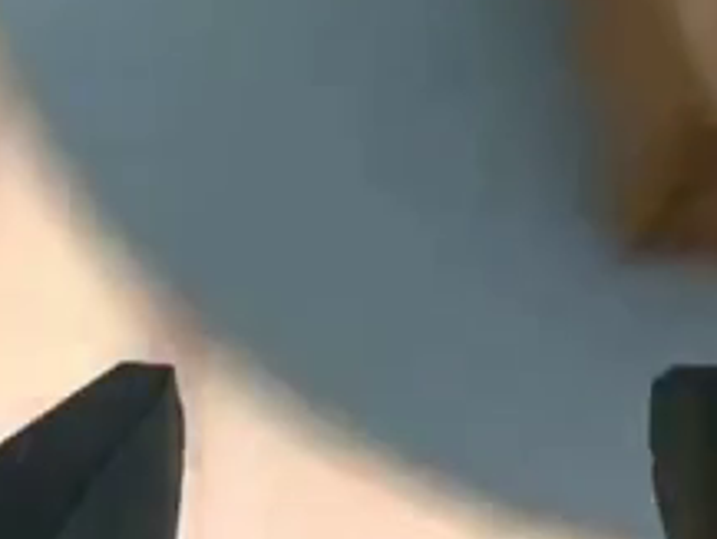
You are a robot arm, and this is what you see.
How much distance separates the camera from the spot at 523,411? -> 23.4cm.
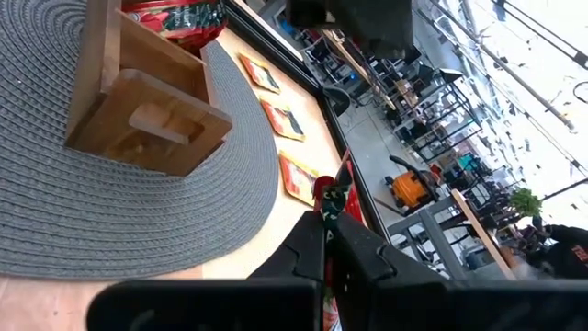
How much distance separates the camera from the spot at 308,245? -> 7.3cm.
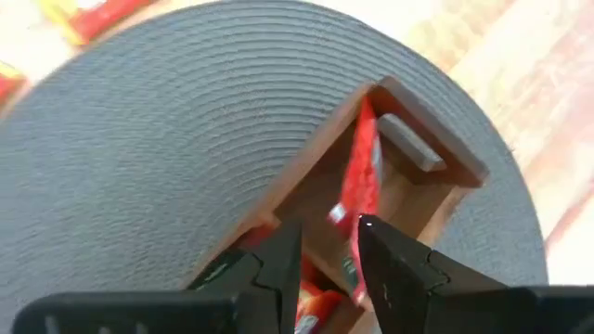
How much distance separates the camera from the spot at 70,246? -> 16.2cm.
